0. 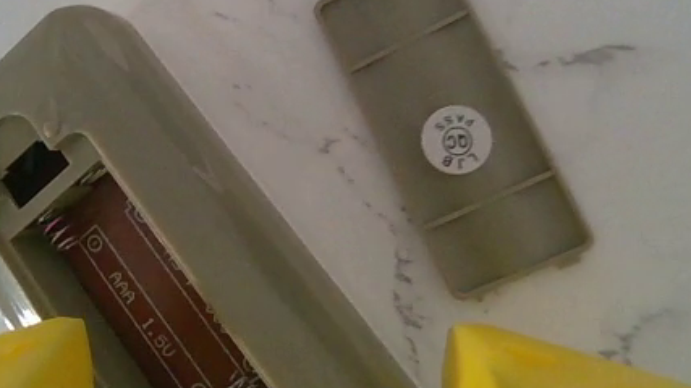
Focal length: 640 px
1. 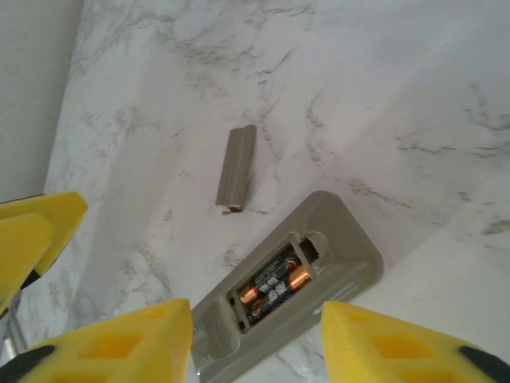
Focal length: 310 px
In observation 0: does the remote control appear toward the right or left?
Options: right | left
left
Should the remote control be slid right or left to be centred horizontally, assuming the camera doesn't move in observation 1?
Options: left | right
left
